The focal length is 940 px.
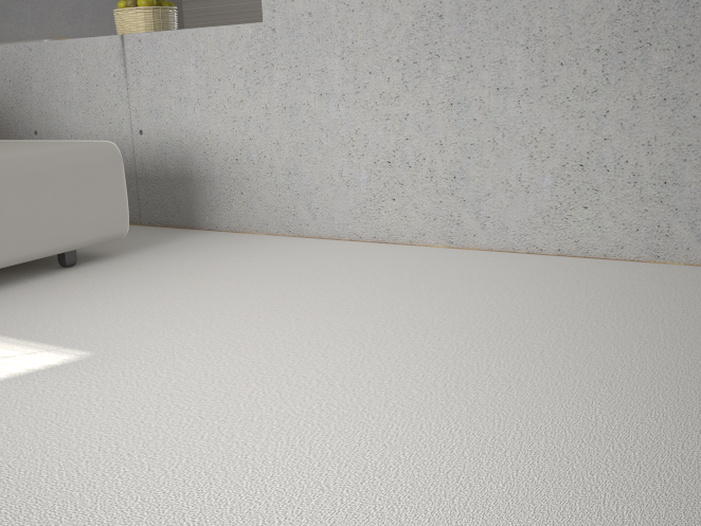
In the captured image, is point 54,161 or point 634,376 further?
point 54,161

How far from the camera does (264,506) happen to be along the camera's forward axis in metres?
1.78

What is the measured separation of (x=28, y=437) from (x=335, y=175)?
2.36 m

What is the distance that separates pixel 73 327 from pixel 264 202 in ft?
5.32

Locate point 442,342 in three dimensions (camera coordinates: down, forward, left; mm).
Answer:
(229, 2718, -265)

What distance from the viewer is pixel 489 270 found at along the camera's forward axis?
11.7 ft

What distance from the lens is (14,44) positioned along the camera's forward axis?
17.5ft

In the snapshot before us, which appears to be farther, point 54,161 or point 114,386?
point 54,161

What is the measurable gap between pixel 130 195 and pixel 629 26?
2806 millimetres

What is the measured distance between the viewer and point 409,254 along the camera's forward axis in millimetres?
3931

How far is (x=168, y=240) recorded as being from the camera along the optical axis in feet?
14.9

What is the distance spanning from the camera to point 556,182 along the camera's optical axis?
146 inches

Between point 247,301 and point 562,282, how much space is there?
112 centimetres

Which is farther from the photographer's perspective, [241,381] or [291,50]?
[291,50]

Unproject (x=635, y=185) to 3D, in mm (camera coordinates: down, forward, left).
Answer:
(-293, 3536, -1081)

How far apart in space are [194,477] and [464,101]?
2362 mm

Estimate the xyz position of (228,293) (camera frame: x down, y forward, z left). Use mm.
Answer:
(112, 3436, 448)

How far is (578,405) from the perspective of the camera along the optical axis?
2.19 meters

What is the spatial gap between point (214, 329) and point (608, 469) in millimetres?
1478

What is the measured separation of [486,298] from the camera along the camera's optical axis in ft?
10.4

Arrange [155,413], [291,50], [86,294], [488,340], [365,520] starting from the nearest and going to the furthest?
[365,520]
[155,413]
[488,340]
[86,294]
[291,50]

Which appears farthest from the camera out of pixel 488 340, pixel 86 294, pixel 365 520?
pixel 86 294

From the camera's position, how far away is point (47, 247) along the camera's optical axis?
3842mm
